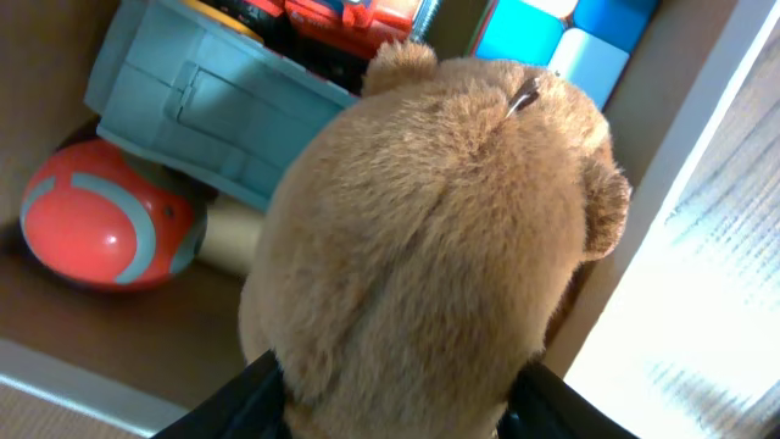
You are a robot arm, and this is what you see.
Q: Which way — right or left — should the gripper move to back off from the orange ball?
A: right
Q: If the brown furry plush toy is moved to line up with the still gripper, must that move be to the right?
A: nope
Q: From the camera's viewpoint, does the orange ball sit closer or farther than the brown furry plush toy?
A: farther
